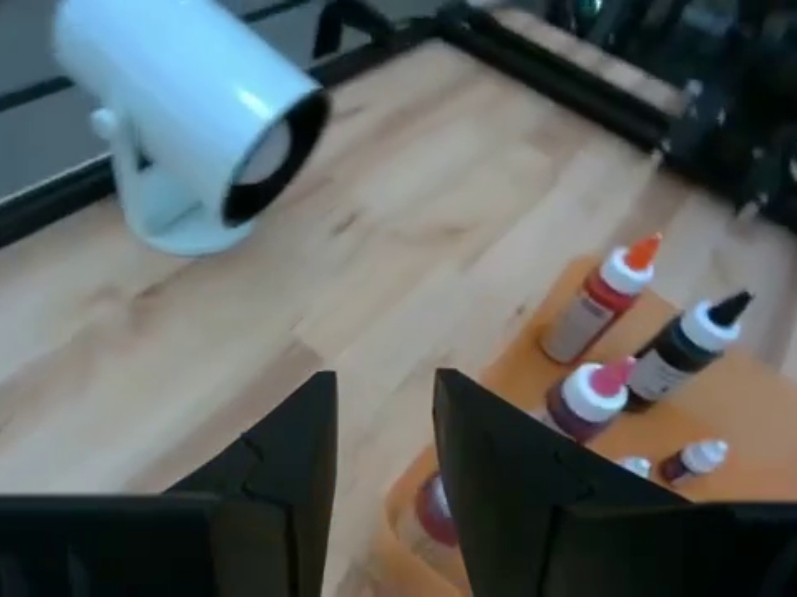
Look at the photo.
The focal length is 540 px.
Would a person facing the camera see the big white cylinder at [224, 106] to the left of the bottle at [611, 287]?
No.

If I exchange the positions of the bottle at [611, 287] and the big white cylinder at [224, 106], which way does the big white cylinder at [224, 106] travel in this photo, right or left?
Right.

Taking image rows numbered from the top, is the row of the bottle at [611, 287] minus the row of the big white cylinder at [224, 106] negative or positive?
Positive.

